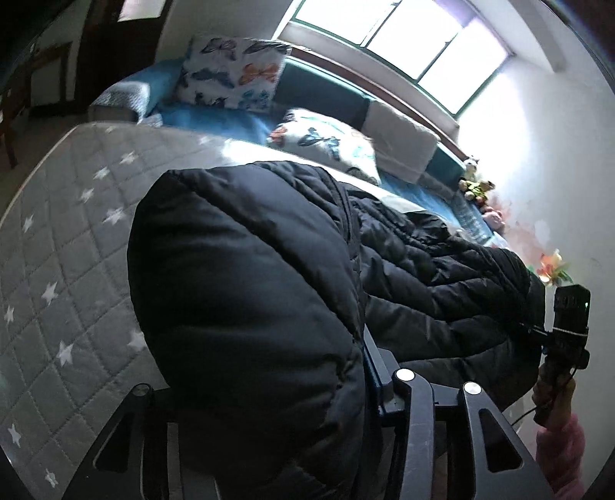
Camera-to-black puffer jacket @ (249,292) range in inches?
The black puffer jacket @ (249,292) appears at a camera distance of 2.7 in.
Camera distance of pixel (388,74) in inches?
Pixel (388,74) appears at a camera distance of 61.8 in.
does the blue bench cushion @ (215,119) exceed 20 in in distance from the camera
yep
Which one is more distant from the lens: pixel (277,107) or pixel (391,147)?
As for pixel (277,107) and pixel (391,147), the farther away is pixel (391,147).
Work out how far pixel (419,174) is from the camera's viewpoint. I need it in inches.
Pixel (419,174) has a depth from the camera of 62.1 in.
